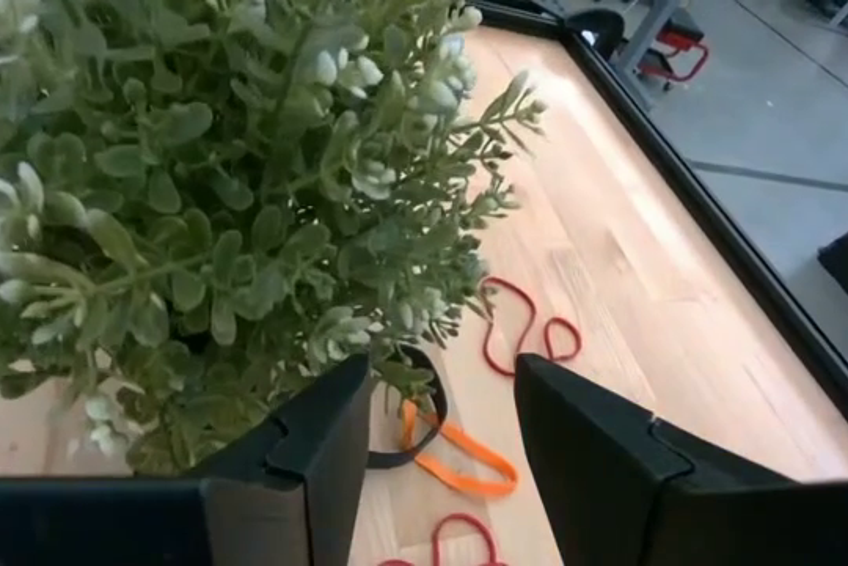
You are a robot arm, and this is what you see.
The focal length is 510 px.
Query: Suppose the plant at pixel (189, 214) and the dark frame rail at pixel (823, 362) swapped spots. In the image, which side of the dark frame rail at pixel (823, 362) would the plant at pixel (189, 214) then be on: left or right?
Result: right
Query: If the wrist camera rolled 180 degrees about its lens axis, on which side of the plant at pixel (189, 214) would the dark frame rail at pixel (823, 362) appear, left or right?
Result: left
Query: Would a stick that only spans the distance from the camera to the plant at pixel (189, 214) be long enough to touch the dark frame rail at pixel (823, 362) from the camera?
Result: no
